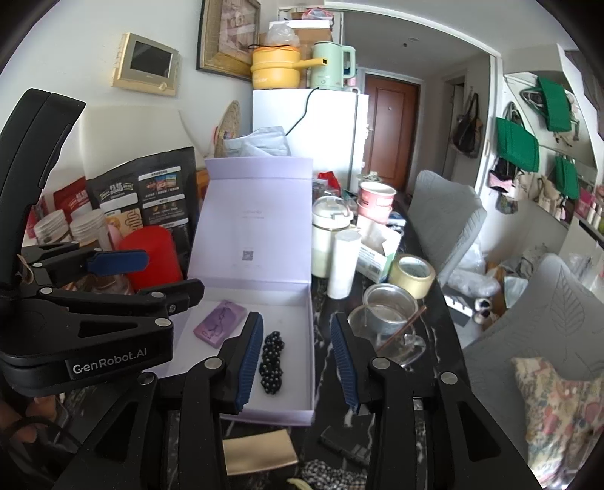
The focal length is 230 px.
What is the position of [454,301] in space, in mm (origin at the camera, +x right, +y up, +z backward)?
(1066, -297, -1296)

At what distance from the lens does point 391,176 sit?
11.500ft

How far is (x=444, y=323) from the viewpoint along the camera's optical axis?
15.25 inches

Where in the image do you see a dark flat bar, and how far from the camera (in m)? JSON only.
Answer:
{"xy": [346, 445], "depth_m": 0.199}

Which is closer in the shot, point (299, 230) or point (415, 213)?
point (299, 230)

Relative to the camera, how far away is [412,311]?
1.166 feet

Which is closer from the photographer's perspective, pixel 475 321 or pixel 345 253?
pixel 345 253

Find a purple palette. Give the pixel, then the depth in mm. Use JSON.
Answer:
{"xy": [219, 323], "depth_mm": 356}

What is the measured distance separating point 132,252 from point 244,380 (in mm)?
142

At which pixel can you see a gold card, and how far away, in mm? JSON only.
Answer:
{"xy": [259, 451], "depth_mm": 182}

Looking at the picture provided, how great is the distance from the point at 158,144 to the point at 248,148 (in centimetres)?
25.3

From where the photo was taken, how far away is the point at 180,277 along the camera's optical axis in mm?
375

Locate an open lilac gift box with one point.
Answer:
[307,339]

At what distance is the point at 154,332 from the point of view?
7.5 centimetres

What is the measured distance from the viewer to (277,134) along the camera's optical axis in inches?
21.51

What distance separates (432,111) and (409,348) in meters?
3.466

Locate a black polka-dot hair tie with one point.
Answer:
[271, 362]

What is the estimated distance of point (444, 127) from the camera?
2171mm

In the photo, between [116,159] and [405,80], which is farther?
[405,80]

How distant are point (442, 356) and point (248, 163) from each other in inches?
20.34

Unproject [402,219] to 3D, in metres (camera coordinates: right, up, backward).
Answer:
(0.364, 0.129, -0.734)

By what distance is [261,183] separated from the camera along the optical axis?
460 millimetres
